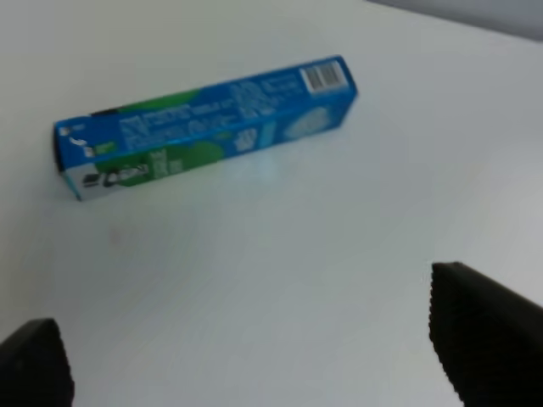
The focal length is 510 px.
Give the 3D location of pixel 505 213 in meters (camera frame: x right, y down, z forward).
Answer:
(0.227, 0.007, 0.495)

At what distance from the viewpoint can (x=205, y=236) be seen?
0.431m

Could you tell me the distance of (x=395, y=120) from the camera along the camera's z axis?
51.4 centimetres

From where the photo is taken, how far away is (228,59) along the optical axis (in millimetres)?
502

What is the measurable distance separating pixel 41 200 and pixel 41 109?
0.278 ft

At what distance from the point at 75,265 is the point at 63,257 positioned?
1.2 cm

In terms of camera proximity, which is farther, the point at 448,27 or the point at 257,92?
the point at 448,27

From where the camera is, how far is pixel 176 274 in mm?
414

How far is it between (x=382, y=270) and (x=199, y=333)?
166 millimetres

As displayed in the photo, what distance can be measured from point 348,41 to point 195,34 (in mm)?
159

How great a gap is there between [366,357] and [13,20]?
43.0 centimetres

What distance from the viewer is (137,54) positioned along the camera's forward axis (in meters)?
0.484

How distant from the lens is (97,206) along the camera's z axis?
0.423 meters

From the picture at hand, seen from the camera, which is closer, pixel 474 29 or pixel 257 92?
pixel 257 92

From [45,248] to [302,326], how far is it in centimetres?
21.2

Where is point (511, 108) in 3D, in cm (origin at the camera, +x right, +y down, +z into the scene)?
(25.7, -10.3, 54.8)

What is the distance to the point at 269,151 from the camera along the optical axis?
473 mm

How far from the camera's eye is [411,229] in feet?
1.541

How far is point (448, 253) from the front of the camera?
467 mm

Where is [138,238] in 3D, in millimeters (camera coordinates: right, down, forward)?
(-107, 27, 420)
